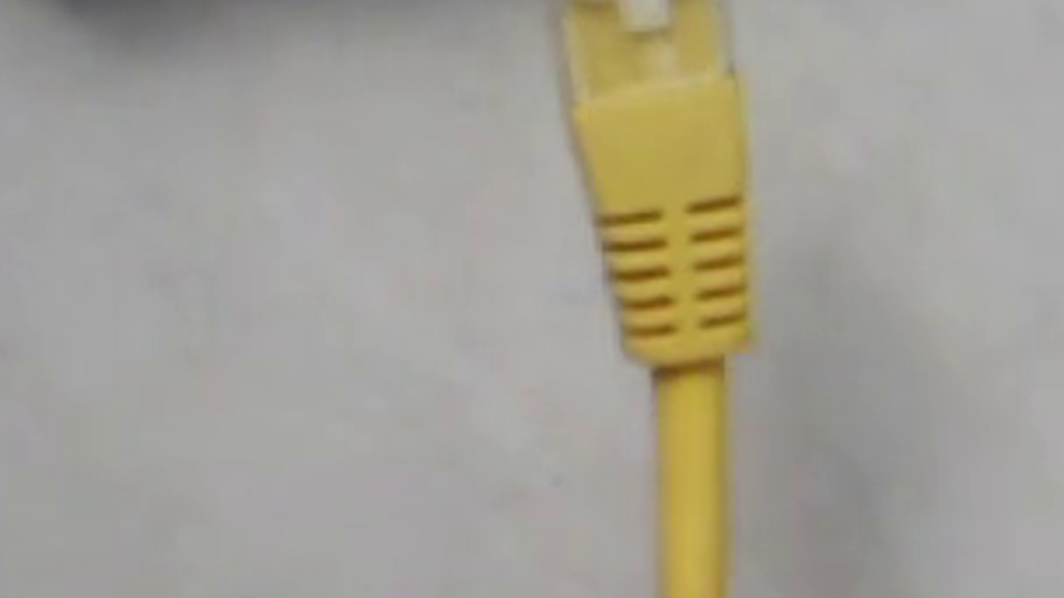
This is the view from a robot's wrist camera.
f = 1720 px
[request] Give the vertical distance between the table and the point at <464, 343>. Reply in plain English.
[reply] Measured up from the table, the point at <464, 343> is at 0.000m.
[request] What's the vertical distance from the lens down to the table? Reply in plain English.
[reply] The lens's height over the table is 0.162m.
